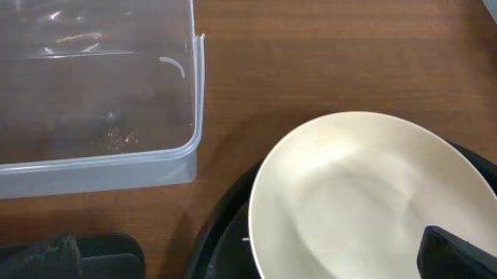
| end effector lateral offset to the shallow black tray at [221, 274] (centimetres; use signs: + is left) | 2.6 |
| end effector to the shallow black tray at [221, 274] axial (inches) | 5.5 |
